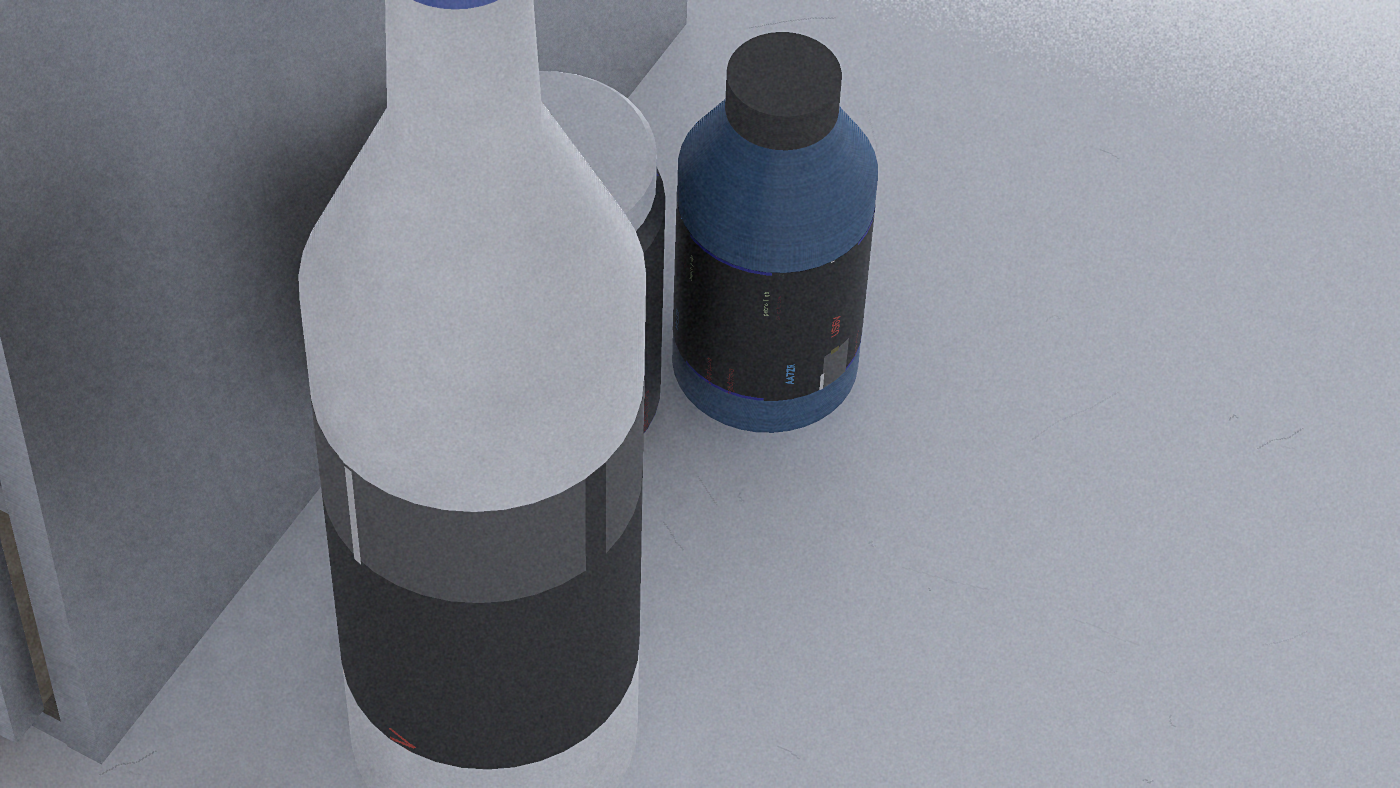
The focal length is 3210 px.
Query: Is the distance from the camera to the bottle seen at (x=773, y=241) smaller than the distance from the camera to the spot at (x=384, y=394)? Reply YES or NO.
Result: NO
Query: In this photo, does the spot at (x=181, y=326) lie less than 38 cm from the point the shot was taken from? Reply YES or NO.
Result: NO
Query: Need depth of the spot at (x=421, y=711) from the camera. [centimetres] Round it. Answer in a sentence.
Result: The distance between the lens and the spot at (x=421, y=711) is 78 cm.
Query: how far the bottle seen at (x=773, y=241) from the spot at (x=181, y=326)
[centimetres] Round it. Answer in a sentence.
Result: The 3D distance between the bottle seen at (x=773, y=241) and the spot at (x=181, y=326) comes to 16 cm.
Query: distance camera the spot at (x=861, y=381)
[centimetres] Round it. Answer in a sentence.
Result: The distance between the lens and the spot at (x=861, y=381) is 92 cm.
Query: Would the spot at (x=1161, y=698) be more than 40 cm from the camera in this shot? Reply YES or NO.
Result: YES
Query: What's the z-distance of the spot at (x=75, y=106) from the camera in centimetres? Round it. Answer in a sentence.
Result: As far as I can tell, the spot at (x=75, y=106) is 68 cm from the camera.
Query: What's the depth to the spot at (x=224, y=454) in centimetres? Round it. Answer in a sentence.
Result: From the lens, the spot at (x=224, y=454) is about 83 cm away.
